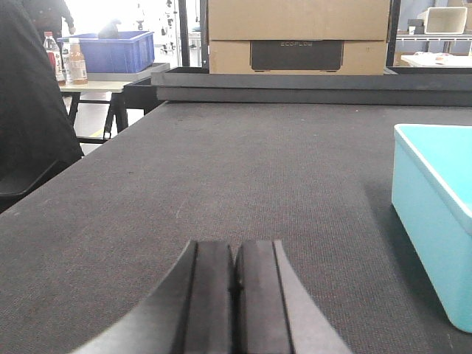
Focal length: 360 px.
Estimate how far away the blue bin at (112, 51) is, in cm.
145.1
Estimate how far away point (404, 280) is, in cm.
32.9
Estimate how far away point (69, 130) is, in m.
0.972
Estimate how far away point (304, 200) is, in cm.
47.4
